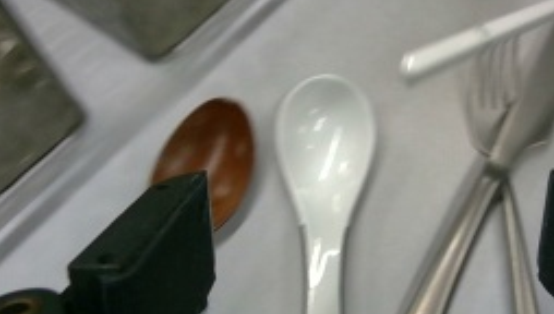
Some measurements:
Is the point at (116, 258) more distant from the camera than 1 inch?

Yes.

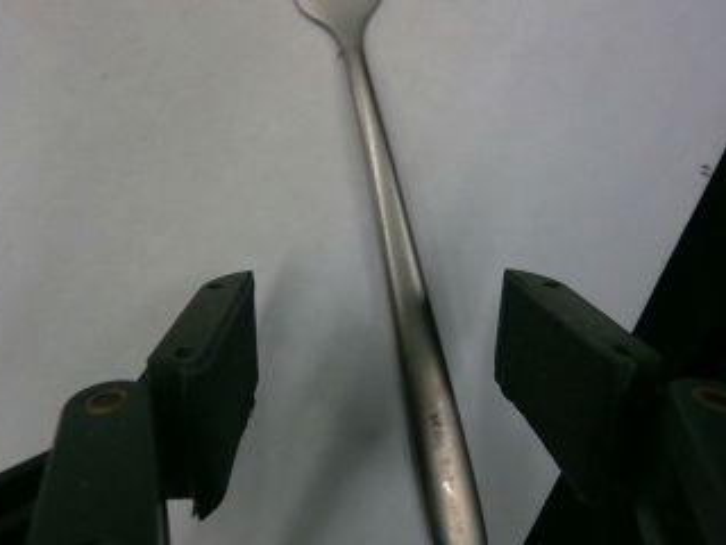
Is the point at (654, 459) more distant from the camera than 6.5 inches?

No.

